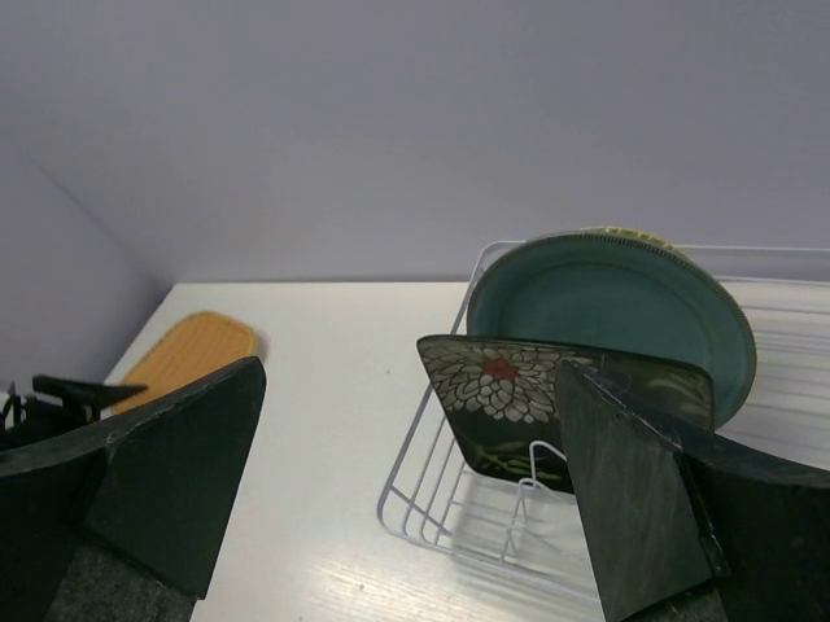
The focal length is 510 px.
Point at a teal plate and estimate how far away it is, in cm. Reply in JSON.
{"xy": [586, 288], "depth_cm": 37.7}
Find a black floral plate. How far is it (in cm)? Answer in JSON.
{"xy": [490, 382], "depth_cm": 38.1}
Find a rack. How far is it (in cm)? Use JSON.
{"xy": [516, 531], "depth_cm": 45.3}
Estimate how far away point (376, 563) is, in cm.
47.7
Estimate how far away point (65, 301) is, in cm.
77.1
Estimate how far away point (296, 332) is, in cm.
72.7
